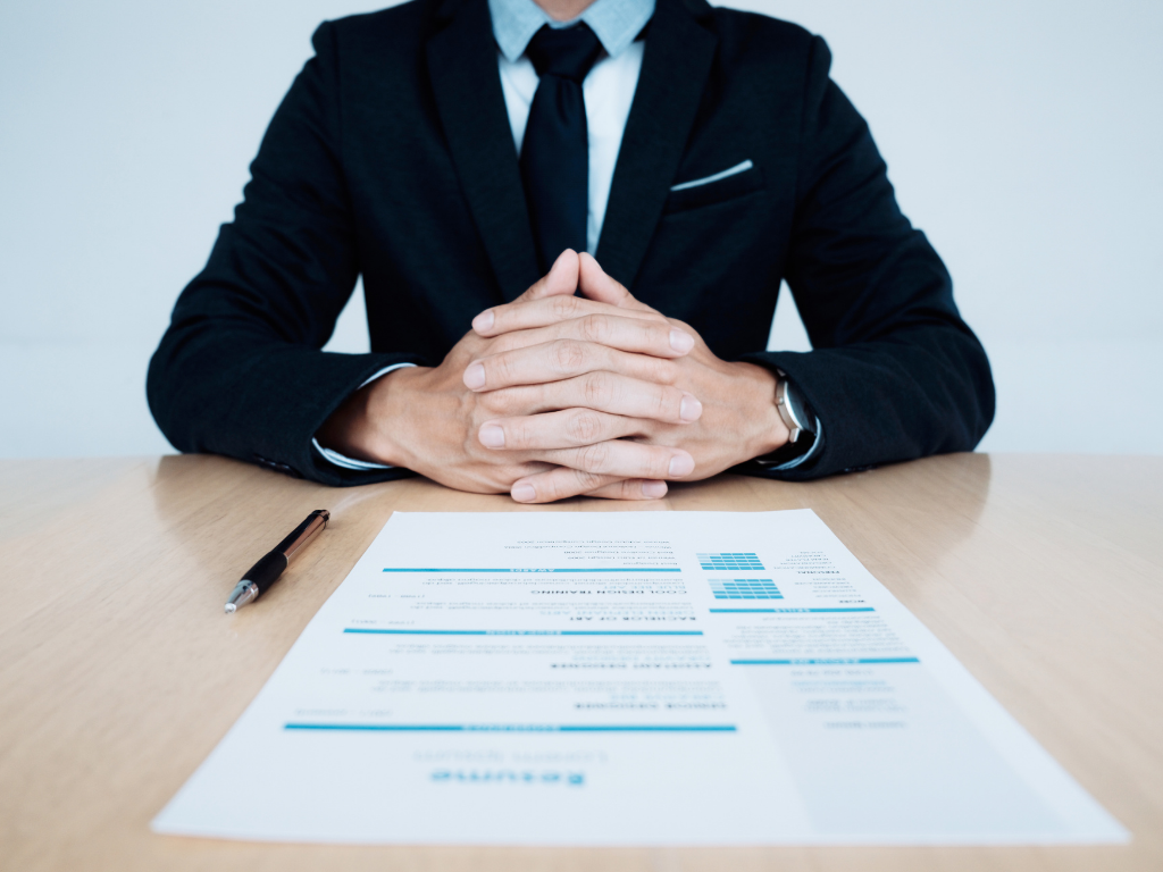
Prompt: Is the white resume paper near (628, 698) at a shallower depth than the surface at (503, 372)?
Options: Yes | No
Response: Yes

Prompt: how much further back is the jacket sleeve near (273, 302) compared to the black pen near (276, 561)
Options: 57.2 cm | 31.3 cm
Response: 31.3 cm

Prompt: The silver wristwatch near (792, 421) — depth?
Options: 70.0 cm | 46.0 cm
Response: 46.0 cm

Prompt: depth check: the white pocket square near (714, 177) vs the white shirt cuff near (346, 459), which is farther
Options: the white pocket square | the white shirt cuff
Response: the white pocket square

Prompt: The surface at (810, 52): less than 30 cm from camera?
Options: No | Yes
Response: No

Prompt: Find the distance between the surface at (526, 234) and the camera.
Options: 62.0 cm | 42.8 cm
Response: 62.0 cm

